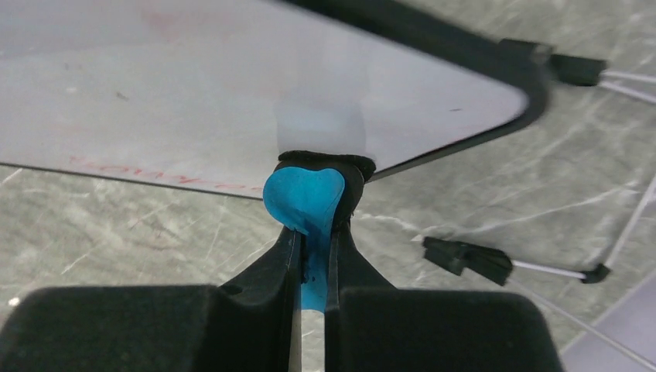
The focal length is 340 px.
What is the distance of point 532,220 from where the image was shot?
27.8cm

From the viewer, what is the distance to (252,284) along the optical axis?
7.7 centimetres

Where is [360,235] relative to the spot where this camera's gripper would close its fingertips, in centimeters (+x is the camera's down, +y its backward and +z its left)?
(2.2, -12.3, -2.7)

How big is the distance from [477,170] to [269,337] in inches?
9.61

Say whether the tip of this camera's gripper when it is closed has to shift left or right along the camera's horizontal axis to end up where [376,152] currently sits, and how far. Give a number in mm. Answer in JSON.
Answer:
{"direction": "right", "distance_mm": 21}

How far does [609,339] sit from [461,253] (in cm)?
20.9

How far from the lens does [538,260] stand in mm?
290

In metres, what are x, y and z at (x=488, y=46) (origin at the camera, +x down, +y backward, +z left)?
(-0.028, -0.068, -0.031)

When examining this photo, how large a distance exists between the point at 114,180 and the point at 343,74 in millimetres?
241

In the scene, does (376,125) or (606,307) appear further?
(606,307)

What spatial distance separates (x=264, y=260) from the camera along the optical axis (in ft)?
0.32

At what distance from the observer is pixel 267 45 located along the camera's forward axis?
0.223 feet

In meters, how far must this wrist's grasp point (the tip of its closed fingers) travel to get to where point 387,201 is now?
0.12

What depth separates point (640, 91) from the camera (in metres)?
0.25

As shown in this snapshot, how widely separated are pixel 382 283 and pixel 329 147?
55mm

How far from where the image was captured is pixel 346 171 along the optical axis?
0.400ft

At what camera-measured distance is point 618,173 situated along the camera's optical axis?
0.27m

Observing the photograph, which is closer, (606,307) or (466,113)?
(466,113)

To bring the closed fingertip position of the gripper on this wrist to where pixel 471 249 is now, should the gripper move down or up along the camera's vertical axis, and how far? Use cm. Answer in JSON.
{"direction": "down", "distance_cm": 3.4}

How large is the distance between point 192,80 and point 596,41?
281 mm

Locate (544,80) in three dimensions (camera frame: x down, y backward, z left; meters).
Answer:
(-0.023, -0.074, -0.047)

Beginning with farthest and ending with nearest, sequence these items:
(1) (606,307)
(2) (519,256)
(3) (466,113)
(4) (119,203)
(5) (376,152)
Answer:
(1) (606,307) → (2) (519,256) → (4) (119,203) → (5) (376,152) → (3) (466,113)

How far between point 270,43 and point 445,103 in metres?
0.04

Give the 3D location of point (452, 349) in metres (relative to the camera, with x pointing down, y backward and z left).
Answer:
(0.015, -0.031, -0.011)

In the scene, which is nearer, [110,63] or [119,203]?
[110,63]

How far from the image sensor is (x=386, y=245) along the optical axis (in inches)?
10.92

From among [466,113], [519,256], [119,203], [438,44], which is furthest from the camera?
[519,256]
